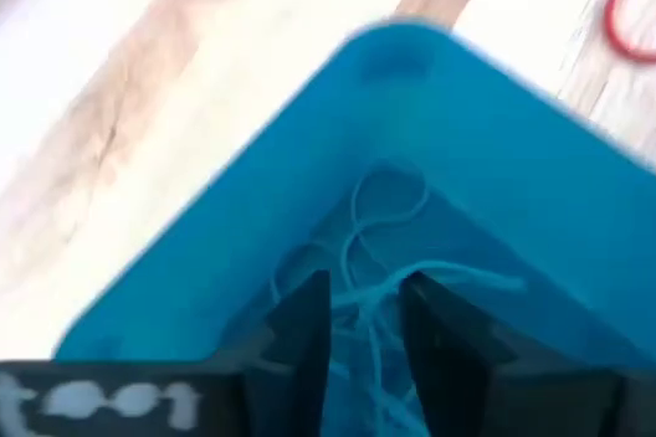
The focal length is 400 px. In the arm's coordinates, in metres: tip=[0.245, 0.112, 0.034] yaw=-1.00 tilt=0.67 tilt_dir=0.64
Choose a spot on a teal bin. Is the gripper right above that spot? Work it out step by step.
Teal bin: at (587, 227)
Where the gripper would land: (367, 303)
Offset right in the picture ≈ 0.064 m
Offset up in the picture ≈ 0.016 m
Picture right, in the arm's axes = (cos(yaw), sin(yaw)) = (cos(-1.00), sin(-1.00)) = (0.540, -0.841)
Picture up, in the arm's axes = (-sin(yaw), cos(yaw)) = (0.841, 0.540)
Move = offset right × picture right + offset up × picture up = 0.064 × (0.540, -0.841) + 0.016 × (0.841, 0.540) = (0.048, -0.045) m
New position = tip + move = (0.245, 0.112) + (0.048, -0.045) = (0.293, 0.067) m
Distance to move = √(0.048² + (-0.045)²) = 0.066 m
Lined up (within 0.02 m)? 0.066 ≥ 0.02, so no
